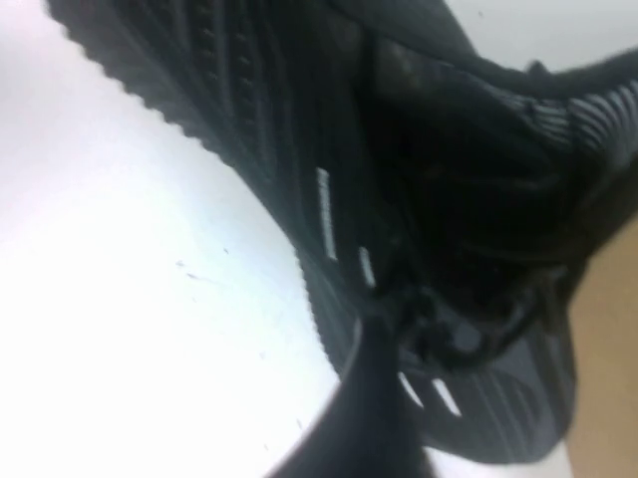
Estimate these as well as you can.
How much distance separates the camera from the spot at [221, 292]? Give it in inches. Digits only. 15.2
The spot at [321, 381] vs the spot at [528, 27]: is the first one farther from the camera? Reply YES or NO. NO
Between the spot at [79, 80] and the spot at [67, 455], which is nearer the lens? spot at [67, 455]
